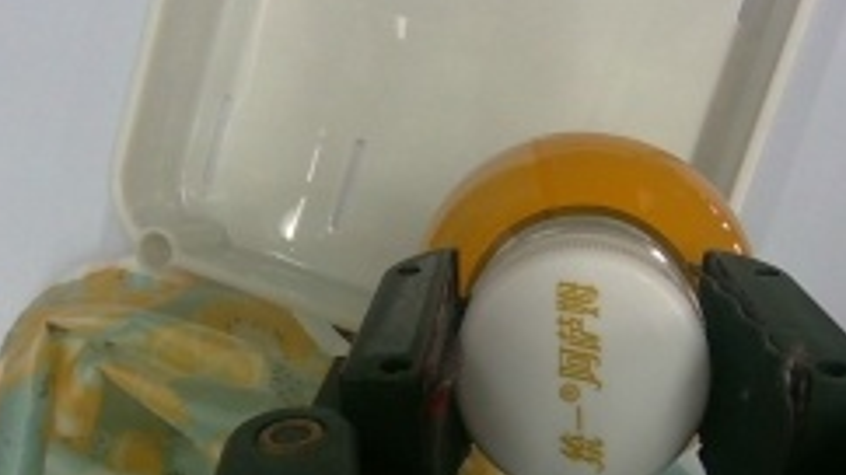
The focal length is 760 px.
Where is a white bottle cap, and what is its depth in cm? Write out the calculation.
Location: (585, 371)
Opposite edges: (463, 356), (707, 356)
Apparent size = 707 - 463 = 244 px
Real size ≈ 3.0 cm
Distance = focal length · real size / apparent size = 760 · 3.0 / 244 = 9.3 cm
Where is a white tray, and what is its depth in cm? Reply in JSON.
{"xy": [414, 19], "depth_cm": 27.6}
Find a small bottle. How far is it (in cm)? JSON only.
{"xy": [589, 431], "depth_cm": 9.4}
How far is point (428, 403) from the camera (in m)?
0.079
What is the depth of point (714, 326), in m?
0.097
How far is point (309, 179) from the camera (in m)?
0.288
